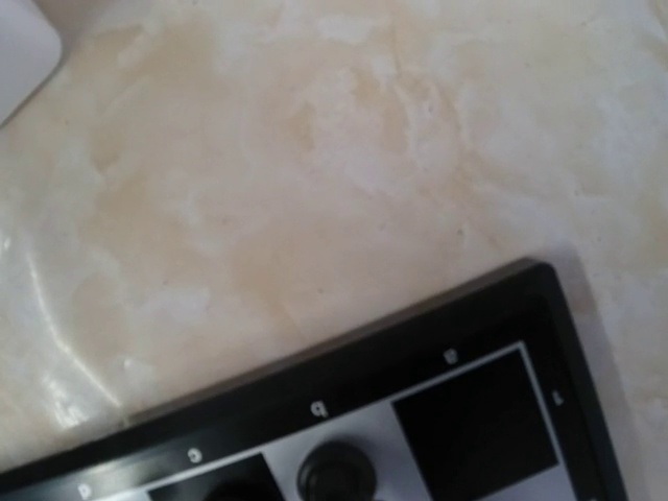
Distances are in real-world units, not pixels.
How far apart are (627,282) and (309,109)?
0.095 m

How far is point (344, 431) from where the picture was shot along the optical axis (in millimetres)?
117

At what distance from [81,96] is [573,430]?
0.150 meters

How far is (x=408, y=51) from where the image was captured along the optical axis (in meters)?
0.129

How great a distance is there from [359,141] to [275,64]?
2.9 cm

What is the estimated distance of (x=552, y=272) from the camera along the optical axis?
0.116m

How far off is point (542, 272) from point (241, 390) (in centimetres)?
7.4

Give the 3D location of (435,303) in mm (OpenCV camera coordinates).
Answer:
(25, 12, 122)

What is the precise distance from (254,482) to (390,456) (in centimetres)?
3.2

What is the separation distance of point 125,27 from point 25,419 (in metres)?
0.112

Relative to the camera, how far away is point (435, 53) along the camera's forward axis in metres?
0.129

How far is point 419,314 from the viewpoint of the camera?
0.388ft

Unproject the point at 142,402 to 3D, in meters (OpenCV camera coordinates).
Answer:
(-0.050, 0.040, 0.134)

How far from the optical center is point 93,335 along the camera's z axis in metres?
0.134

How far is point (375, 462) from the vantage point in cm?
11.7

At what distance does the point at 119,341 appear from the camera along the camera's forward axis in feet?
0.440

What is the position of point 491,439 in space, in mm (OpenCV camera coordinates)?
(37, 44, 116)

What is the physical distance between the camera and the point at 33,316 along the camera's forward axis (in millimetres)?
134
